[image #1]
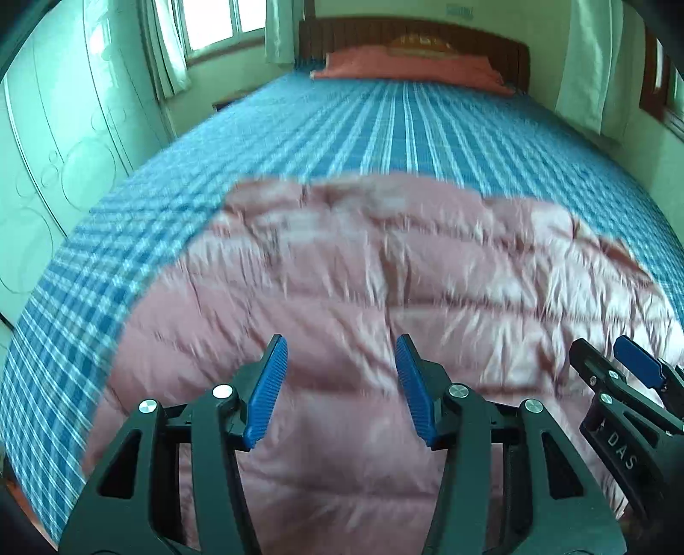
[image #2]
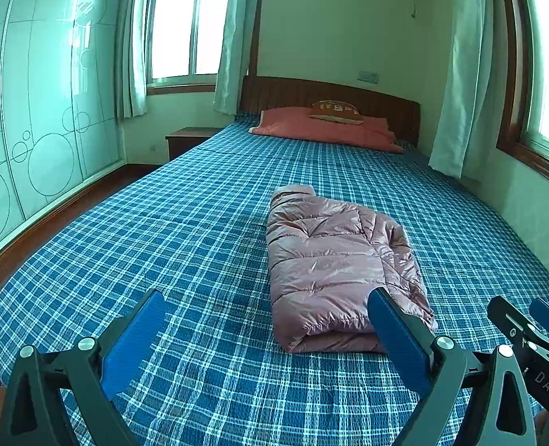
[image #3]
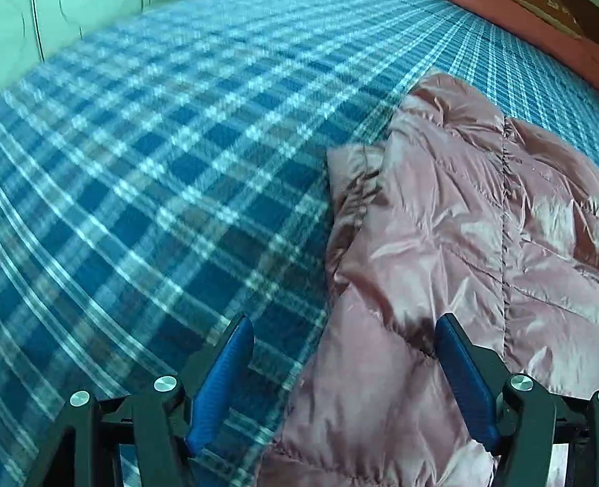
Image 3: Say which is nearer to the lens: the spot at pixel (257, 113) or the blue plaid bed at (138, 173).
The blue plaid bed at (138, 173)

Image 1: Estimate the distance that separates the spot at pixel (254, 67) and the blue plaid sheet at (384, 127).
Approx. 162.1 centimeters

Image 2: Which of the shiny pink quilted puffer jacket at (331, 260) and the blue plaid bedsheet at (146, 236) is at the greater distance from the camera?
The blue plaid bedsheet

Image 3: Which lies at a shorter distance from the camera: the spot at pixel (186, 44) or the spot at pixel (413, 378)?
The spot at pixel (413, 378)

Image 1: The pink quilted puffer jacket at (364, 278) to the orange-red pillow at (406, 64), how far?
Approx. 127.0 centimeters

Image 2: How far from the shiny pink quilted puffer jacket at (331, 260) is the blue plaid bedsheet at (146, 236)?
Approx. 38.8 centimeters

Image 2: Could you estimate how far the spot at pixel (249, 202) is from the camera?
Approx. 67.0 centimeters

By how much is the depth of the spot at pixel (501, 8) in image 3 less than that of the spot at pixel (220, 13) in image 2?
77.1 centimeters

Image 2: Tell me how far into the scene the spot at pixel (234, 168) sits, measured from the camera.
Approx. 91.2 centimeters

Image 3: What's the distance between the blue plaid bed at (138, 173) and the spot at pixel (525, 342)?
Approx. 24.2 centimeters

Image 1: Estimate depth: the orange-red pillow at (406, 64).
Approx. 91.3 centimeters

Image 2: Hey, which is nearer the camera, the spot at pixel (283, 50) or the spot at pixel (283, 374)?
The spot at pixel (283, 374)

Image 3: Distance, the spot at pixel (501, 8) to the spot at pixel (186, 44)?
Approx. 125.5 centimeters

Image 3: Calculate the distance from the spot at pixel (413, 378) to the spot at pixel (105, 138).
Approx. 25.0 centimeters

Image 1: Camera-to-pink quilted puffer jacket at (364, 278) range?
Approx. 18.4 centimeters

